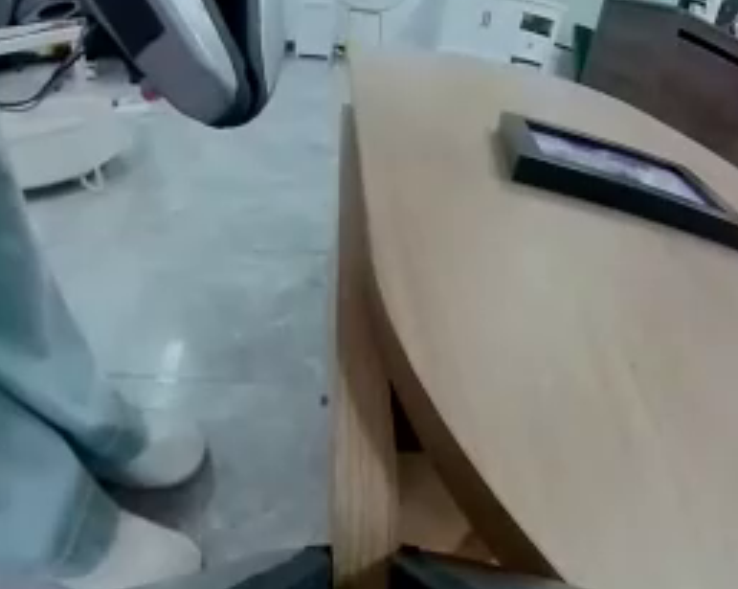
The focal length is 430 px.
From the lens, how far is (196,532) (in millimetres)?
459

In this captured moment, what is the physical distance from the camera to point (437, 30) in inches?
127.74

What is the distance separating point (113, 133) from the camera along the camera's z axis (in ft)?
3.850

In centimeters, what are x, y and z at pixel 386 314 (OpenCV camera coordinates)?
(0.5, 0.6, 12.0)

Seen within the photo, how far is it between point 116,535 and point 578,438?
501 millimetres

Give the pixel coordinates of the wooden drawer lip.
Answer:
(360,446)

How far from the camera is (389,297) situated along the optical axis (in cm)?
12.5

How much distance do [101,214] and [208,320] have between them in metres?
0.541

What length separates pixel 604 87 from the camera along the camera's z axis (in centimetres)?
152.9

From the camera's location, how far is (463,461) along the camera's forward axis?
0.281ft

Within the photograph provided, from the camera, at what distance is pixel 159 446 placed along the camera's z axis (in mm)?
529

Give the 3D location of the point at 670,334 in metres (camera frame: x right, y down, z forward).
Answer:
(0.103, 0.012, 0.130)

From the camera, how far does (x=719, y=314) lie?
0.147 meters

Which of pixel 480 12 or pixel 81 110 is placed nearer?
pixel 81 110

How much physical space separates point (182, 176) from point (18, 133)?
1.591 feet

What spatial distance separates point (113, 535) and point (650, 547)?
20.13 inches

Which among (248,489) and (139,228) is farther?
(139,228)

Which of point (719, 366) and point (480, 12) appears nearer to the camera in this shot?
point (719, 366)
